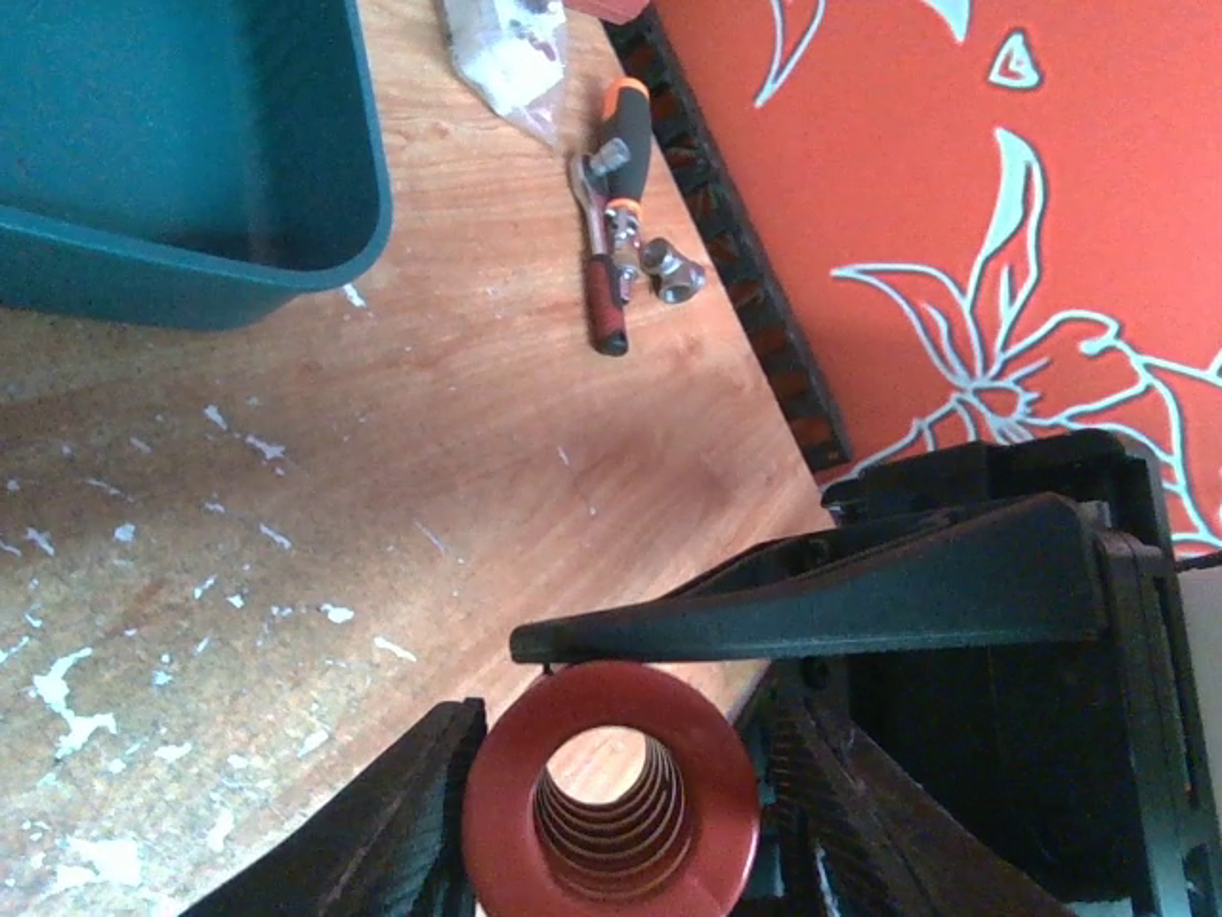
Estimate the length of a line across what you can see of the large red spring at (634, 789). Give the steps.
Real size ≈ 2.9 cm
Endpoints: (468, 789), (755, 789)
Size in pixels = 755 − 468 = 287 px
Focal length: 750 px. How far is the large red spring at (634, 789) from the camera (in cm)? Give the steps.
Depth = focal length × real size / size in pixels = 750 × 2.9 / 287 = 7.6 cm
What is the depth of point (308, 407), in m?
0.290
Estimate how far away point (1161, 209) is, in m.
0.544
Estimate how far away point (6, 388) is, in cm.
21.4
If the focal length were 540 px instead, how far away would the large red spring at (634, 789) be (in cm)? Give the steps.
Depth = focal length × real size / size in pixels = 540 × 2.9 / 287 = 5.5 cm
